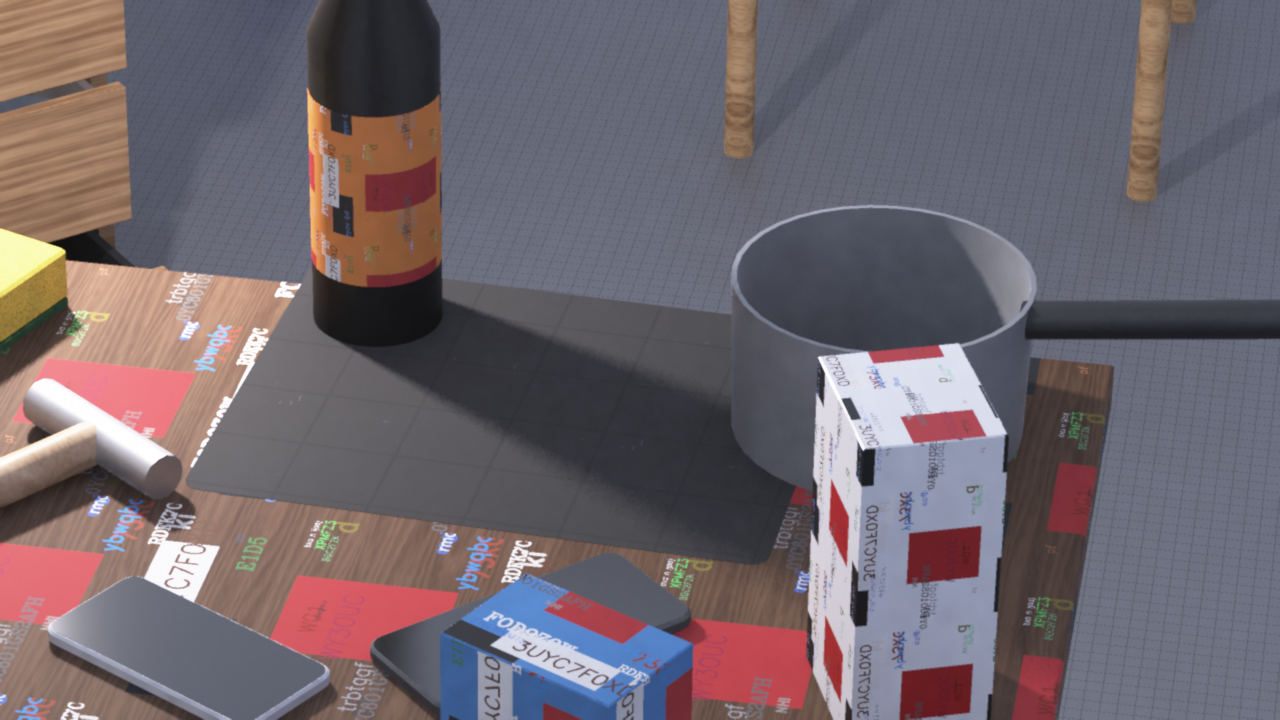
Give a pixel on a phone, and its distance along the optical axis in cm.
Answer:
[187,653], 239.6 cm

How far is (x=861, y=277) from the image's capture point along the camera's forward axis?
8.739ft

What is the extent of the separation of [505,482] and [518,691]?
1.464ft

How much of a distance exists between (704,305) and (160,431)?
1534 mm

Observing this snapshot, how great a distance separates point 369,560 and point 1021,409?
1.245 ft

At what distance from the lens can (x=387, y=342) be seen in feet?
8.81

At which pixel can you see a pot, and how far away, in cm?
(913, 303), 266.9 cm

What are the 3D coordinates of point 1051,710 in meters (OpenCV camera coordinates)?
(0.212, 0.180, 2.378)

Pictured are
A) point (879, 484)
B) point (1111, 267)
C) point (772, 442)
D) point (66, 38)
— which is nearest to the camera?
point (879, 484)

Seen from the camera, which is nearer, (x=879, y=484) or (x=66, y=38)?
(x=879, y=484)

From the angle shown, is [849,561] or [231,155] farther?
[231,155]

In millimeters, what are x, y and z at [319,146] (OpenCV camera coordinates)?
(-183, -122, 2637)

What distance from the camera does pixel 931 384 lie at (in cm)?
230.1

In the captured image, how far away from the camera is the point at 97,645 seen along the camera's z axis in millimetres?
2401

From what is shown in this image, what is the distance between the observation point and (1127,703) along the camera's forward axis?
140.69 inches

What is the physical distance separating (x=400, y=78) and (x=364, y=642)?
0.35 m

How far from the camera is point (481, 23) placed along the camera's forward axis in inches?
180.18

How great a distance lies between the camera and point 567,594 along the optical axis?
85.36 inches

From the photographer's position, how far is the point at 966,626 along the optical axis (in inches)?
91.09
